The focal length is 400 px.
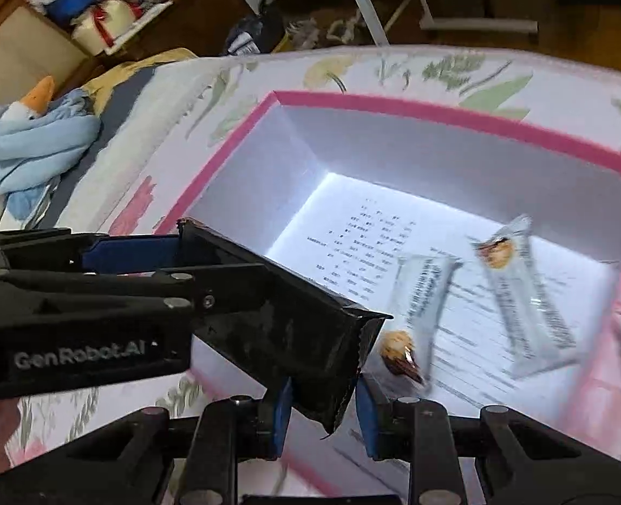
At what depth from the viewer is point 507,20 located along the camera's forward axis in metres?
0.961

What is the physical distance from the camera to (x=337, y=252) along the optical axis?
1.110ft

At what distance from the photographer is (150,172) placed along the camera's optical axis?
0.588 meters

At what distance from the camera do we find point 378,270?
0.310 metres

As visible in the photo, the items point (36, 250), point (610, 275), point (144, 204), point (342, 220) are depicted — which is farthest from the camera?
point (144, 204)

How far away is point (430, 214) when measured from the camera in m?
0.313

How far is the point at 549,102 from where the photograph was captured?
312 mm

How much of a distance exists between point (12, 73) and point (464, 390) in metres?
1.303

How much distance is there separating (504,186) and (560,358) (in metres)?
0.115

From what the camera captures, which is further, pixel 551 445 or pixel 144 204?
pixel 144 204

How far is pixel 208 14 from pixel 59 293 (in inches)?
48.23

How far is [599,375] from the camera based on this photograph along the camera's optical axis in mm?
195

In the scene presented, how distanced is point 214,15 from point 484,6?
0.842 meters

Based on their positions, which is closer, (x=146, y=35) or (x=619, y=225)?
(x=619, y=225)

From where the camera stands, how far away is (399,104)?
24.3cm

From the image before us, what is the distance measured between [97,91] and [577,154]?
1112mm

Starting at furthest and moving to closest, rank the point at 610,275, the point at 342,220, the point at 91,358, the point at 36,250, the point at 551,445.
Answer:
the point at 342,220, the point at 610,275, the point at 36,250, the point at 91,358, the point at 551,445

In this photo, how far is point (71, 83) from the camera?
0.966 metres

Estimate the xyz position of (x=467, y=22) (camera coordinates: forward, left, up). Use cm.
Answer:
(103.8, -47.7, 73.0)

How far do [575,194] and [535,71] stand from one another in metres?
0.228

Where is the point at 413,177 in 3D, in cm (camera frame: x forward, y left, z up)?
(30.7, -8.1, 6.0)

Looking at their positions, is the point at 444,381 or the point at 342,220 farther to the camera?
the point at 342,220

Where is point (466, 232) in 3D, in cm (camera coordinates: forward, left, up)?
(28.8, -11.8, 1.7)
